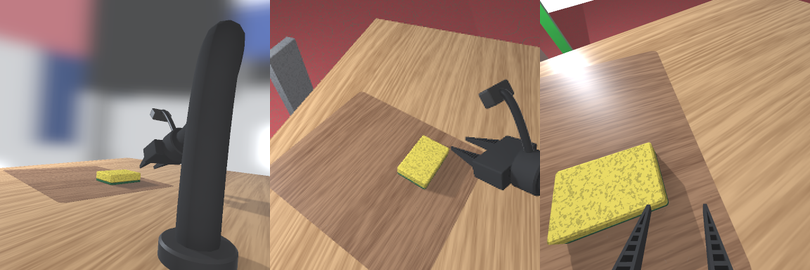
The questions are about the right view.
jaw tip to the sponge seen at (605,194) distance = 3.2 inches
